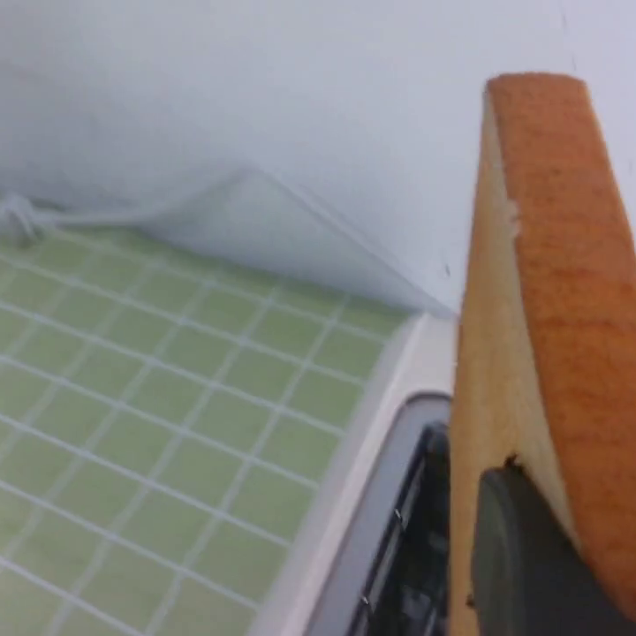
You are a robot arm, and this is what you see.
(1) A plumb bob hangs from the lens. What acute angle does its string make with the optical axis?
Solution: 42 deg.
